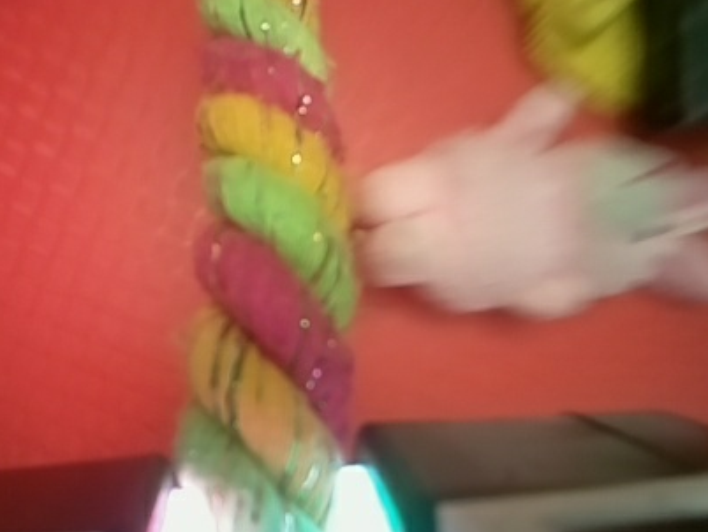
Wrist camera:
3D distance between the point at x=175, y=362 and the point at x=462, y=80 = 0.109 m
distance camera to the bunny located at x=529, y=229 = 0.132 m
the point at x=39, y=4 distance from lens = 0.148 m
